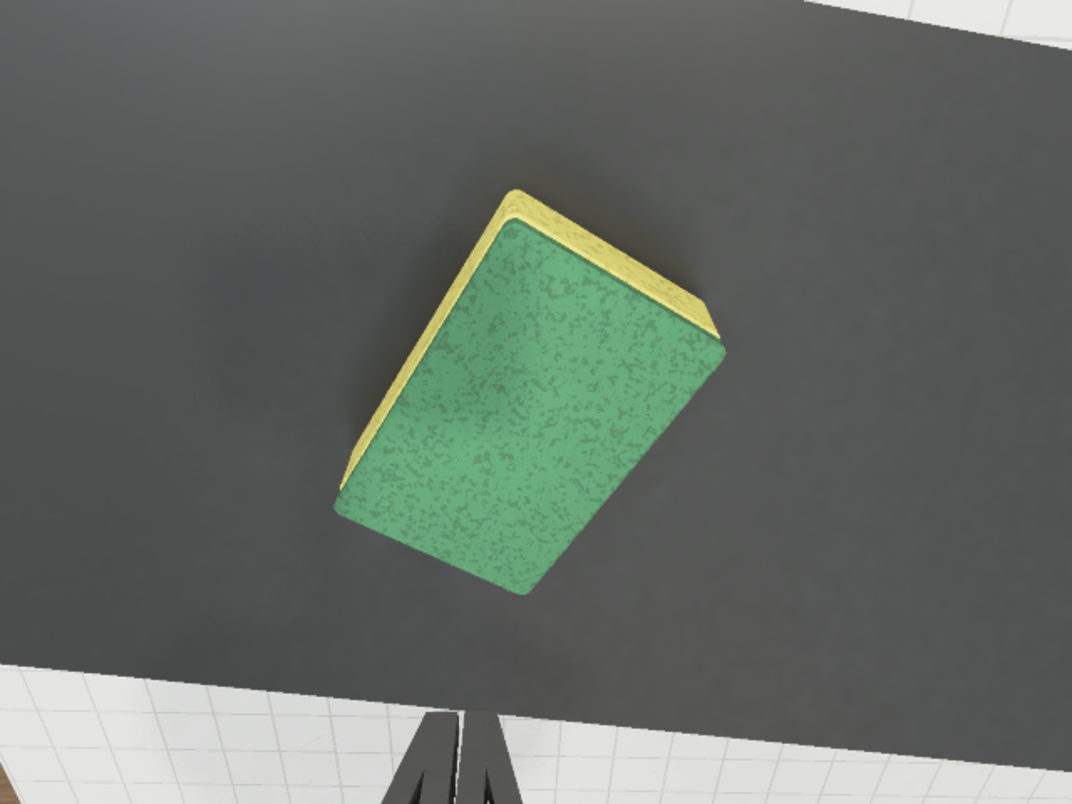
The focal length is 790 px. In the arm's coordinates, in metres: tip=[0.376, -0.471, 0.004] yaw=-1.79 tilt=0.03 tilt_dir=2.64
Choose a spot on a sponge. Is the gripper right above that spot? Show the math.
Sponge: at (528, 397)
Spot straight below the gripper: (491, 393)
Error right in the image ≈ 0.008 m
Error up in the image ≈ -0.001 m
Image right, in the arm's axes = (cos(yaw), sin(yaw)) = (cos(-1.79), sin(-1.79)) = (-0.217, -0.976)
Image up, in the arm's axes = (-sin(yaw), cos(yaw)) = (0.976, -0.217)
Move = error right × image right + error up × image up = 0.008 × (-0.217, -0.976) + (-0.001) × (0.976, -0.217) = (-0.003, -0.008) m
Target = tip + move = (0.376, -0.471) + (-0.003, -0.008) = (0.373, -0.479) m
Length of the move = √((-0.003)² + (-0.008)²) = 0.009 m
Lined up (within 0.02 m)? 0.009 < 0.02, so yes
